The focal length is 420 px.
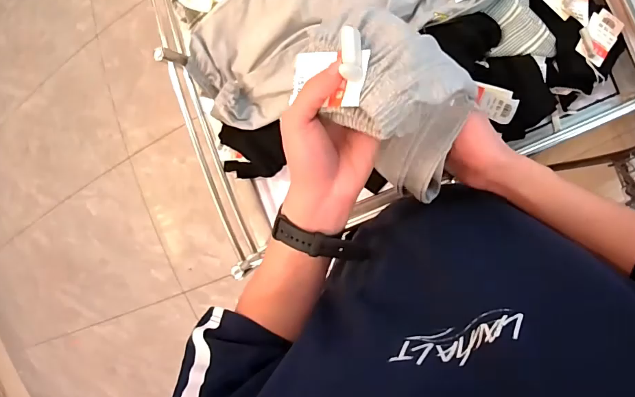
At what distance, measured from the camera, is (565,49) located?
0.533 m

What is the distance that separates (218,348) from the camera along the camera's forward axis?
0.370 meters

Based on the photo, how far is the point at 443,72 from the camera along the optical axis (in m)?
0.292

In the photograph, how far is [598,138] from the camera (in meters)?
1.269

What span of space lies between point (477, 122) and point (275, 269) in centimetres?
23.5

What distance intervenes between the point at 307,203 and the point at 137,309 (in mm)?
1813

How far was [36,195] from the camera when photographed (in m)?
1.826

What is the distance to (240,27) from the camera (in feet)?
2.169

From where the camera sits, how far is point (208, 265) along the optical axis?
176.3 centimetres

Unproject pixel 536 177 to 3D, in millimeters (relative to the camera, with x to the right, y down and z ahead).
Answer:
(205, -17, 359)

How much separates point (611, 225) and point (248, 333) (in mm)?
358

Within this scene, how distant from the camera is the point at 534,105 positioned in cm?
56.5

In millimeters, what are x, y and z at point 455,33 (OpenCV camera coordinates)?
(192, -236, 545)

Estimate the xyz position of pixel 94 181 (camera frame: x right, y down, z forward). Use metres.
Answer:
(-1.049, -0.057, 1.771)

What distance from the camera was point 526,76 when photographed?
55.4 centimetres
